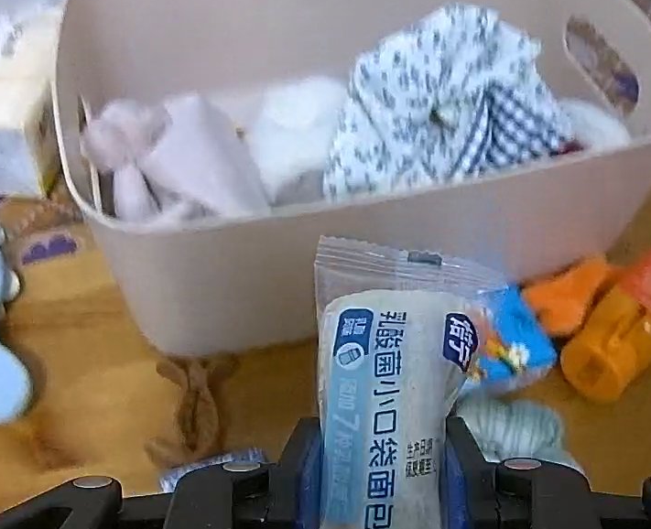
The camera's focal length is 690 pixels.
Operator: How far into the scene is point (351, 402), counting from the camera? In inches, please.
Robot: 5.4 inches.
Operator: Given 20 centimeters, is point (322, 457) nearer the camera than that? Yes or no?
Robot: Yes.
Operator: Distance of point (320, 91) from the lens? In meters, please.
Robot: 0.391 meters.
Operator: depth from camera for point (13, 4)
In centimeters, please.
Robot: 37.2 centimeters.
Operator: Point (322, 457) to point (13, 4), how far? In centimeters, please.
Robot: 36.9 centimeters.
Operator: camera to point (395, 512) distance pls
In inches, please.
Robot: 5.0 inches.
